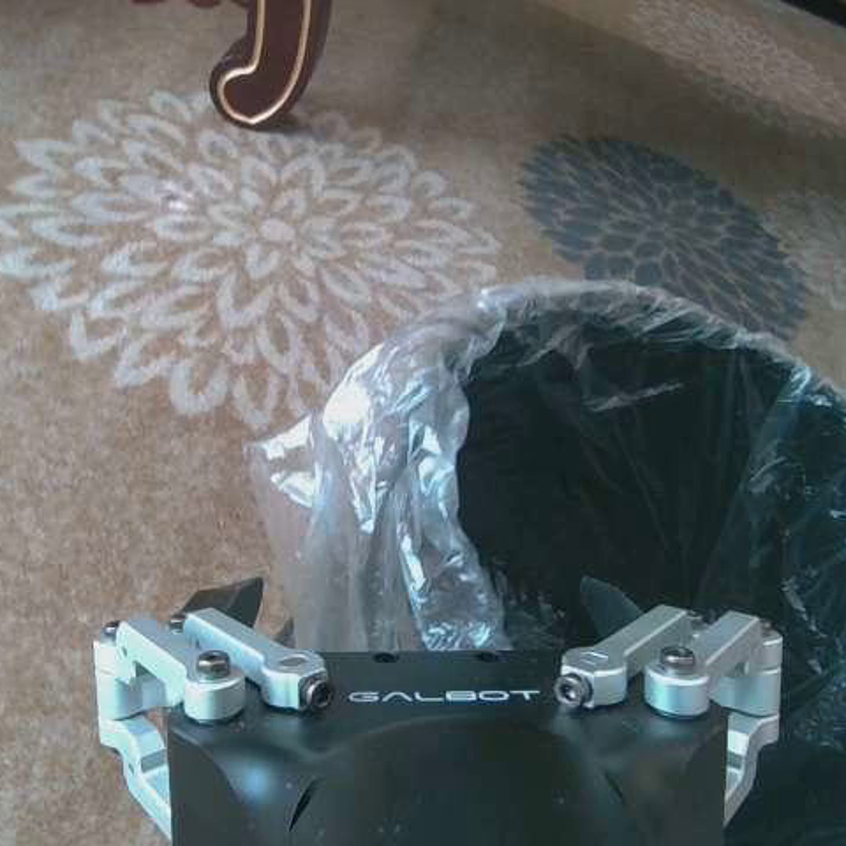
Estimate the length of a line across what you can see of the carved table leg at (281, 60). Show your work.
Actual span ~ 7.1 cm
Opposite edges: (241, 40), (308, 75)
Span in pixels = sqrt((308 - 241)**2 + (75 - 40)**2) = 76 px
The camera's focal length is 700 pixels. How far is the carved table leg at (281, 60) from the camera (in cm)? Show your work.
Depth = focal length * actual span / span in pixels = 700 * 7.1 / 76 = 65.4 cm
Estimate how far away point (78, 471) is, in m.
0.441
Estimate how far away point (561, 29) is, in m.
1.093
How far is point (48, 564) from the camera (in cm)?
40.3
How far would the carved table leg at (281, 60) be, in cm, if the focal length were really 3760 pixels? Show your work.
Depth = focal length * actual span / span in pixels = 3760 * 7.1 / 76 = 351.3 cm
